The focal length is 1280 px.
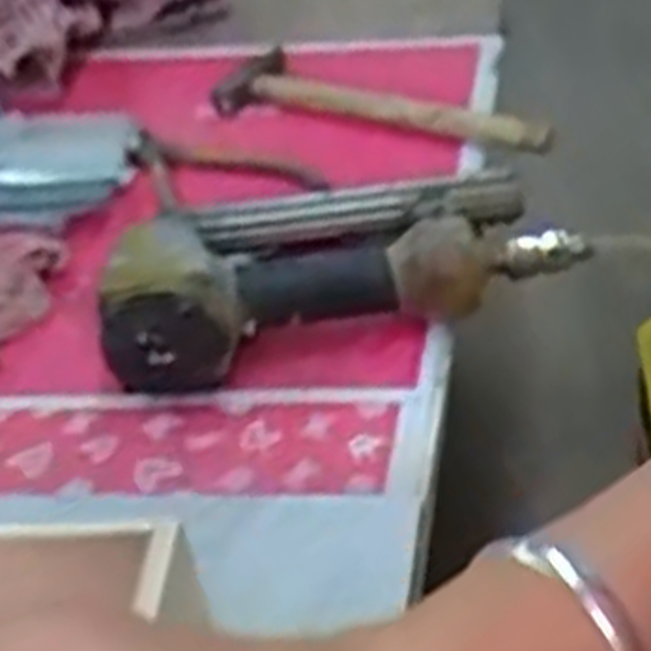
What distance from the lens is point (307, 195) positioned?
783 mm

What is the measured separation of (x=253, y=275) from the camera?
2.259 ft

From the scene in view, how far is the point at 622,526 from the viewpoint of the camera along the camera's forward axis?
0.341 m

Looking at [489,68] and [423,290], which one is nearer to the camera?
[423,290]

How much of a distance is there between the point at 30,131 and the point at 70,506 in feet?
1.265

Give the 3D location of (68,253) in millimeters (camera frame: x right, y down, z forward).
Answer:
(-152, -41, 808)

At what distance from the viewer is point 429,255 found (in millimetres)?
672

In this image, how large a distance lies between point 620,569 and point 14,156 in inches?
26.58

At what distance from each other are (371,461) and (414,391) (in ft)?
0.172

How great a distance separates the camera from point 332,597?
1.870 feet

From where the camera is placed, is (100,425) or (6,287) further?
(6,287)

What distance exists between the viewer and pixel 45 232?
82.0 centimetres

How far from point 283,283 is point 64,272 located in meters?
0.172

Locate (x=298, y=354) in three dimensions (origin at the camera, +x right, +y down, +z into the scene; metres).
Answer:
(-0.013, 0.016, 0.672)

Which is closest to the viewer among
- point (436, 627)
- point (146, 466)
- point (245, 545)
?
point (436, 627)

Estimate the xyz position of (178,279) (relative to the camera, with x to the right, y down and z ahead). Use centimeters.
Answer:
(-7.0, -2.1, 64.1)

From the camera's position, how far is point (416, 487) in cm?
58.8

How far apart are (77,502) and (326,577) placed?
0.127 metres

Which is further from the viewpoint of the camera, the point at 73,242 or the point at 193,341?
the point at 73,242

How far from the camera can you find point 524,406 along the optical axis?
1683mm

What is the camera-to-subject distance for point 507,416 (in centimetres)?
166.6

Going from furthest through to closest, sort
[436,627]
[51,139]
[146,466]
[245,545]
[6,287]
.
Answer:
[51,139] → [6,287] → [146,466] → [245,545] → [436,627]

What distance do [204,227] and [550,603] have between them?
1.520ft
